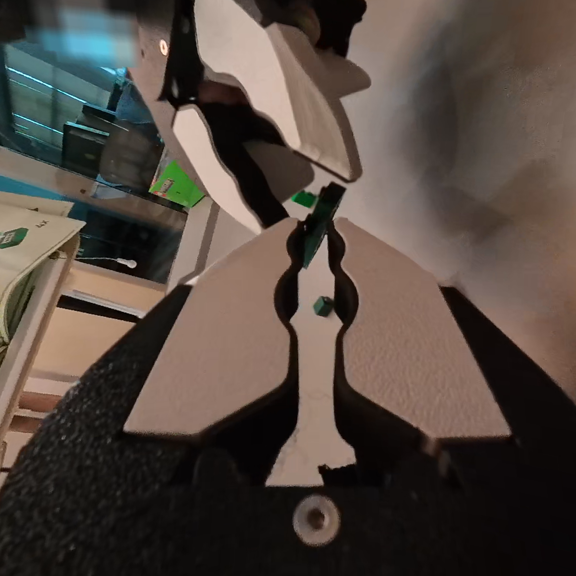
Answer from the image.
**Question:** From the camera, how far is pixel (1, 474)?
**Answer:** 2674 mm

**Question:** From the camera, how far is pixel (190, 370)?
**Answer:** 77 mm

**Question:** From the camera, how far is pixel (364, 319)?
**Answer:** 86 mm

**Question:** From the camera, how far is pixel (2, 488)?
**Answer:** 62 mm

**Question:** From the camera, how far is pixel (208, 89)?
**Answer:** 183 mm

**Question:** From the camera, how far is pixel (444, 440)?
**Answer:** 64 mm

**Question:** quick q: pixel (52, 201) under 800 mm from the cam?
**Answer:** yes

